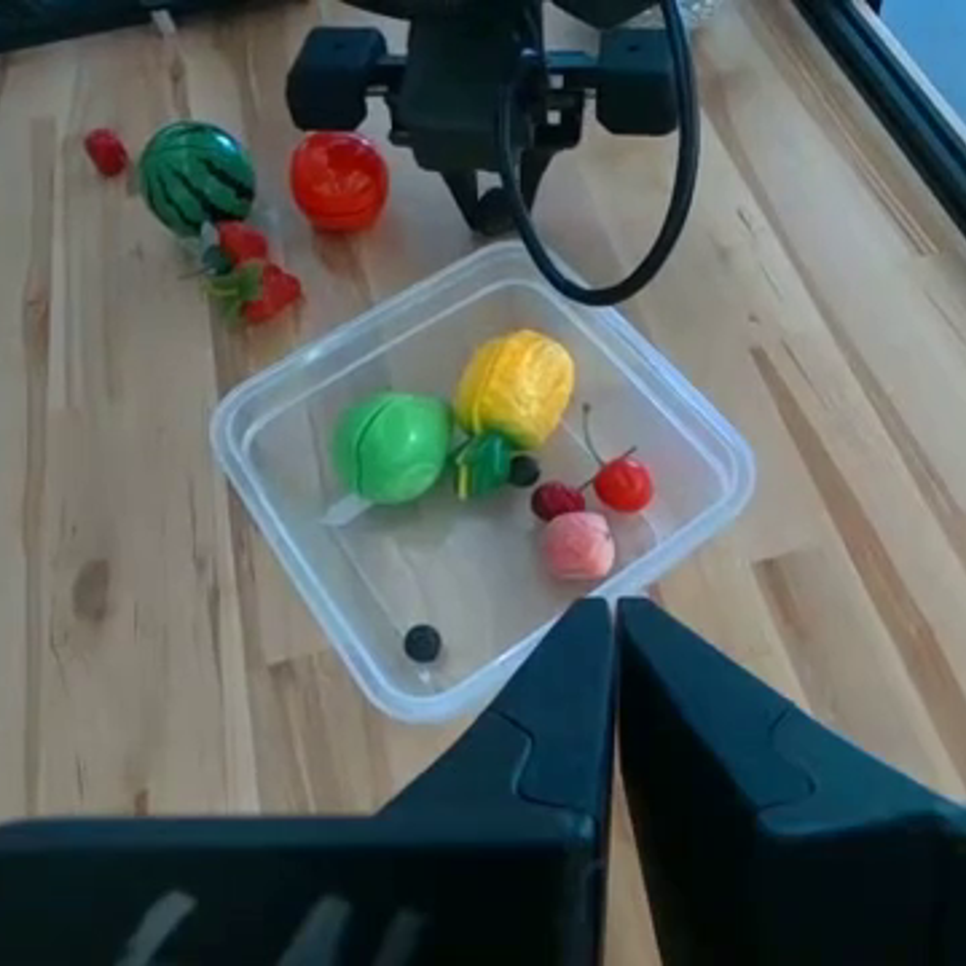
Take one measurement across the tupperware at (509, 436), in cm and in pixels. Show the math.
Physical span: about 20.7 cm
Edge pixels: (299, 593), (642, 338)
Apparent span = sqrt((642 - 299)^2 + (593 - 338)^2) = 427 px
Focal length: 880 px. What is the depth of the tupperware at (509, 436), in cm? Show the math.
Depth = focal length * physical span / apparent span = 880 * 20.7 / 427 = 42.7 cm
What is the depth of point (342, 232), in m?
0.491
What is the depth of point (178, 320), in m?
0.466
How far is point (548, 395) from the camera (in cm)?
39.7
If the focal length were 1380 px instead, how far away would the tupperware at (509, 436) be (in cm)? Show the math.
Depth = focal length * physical span / apparent span = 1380 * 20.7 / 427 = 66.9 cm
